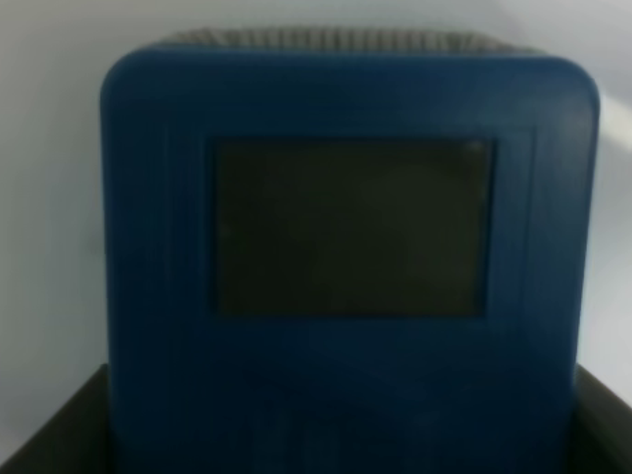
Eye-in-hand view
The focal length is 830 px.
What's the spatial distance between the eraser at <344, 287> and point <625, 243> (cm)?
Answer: That's roughly 7.0 centimeters.
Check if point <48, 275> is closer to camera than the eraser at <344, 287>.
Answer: no
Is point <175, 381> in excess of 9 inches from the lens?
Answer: no
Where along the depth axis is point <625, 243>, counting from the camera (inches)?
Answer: I'd estimate 5.9 inches.
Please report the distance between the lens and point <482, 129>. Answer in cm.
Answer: 10.1 centimeters, roughly.
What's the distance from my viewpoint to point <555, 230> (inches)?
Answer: About 4.0 inches from the camera.
